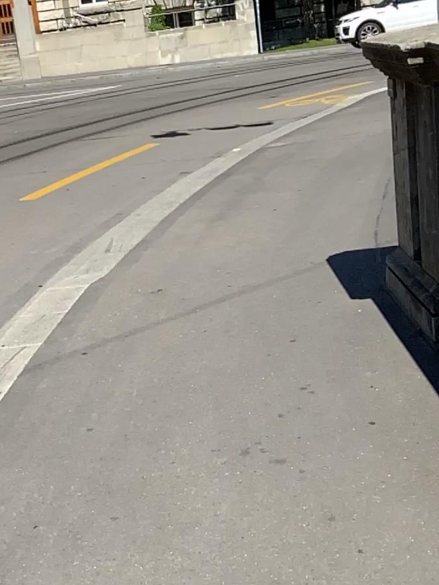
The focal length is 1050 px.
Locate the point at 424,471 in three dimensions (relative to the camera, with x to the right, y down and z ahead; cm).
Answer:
(56, 50, 293)

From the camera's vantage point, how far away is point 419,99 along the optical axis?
3.68 metres

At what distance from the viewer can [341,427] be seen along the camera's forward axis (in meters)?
3.26

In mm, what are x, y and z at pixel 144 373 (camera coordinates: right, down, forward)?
(-276, 300, 3842)

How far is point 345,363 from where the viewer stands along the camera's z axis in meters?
3.78

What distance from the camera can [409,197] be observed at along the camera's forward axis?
13.0 ft

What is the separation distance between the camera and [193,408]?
11.5ft

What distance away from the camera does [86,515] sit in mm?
2861

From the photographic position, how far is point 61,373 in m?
3.93

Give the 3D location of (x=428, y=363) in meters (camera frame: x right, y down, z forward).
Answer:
(0.73, 0.25, 3.73)

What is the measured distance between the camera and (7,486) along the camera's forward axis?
3079 mm

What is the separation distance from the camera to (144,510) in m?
2.85
